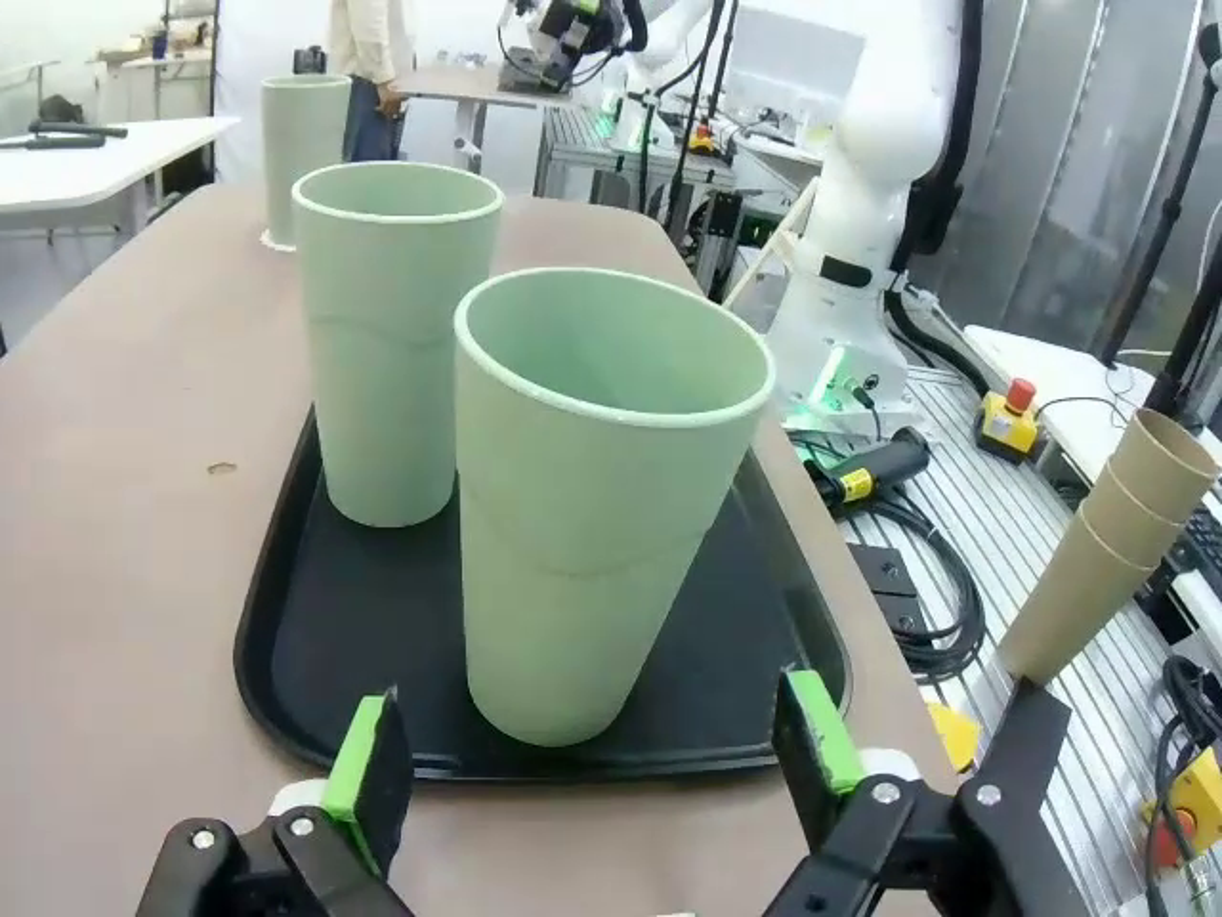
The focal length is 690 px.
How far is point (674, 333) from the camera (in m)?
0.201
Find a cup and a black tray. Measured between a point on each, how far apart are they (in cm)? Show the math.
Cup: pixel (592, 533), depth ~ 16.3 cm
Black tray: pixel (354, 606), depth ~ 26.7 cm
Gap in the image plane ~ 10.6 cm
Depth gap = 26.7 - 16.3 = 10.4 cm
Distance = sqrt(gap in the image plane**2 + depth gap**2) = sqrt(10.6**2 + 10.4**2) = 14.8 cm
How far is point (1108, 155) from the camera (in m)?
2.107
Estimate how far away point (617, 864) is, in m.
0.207
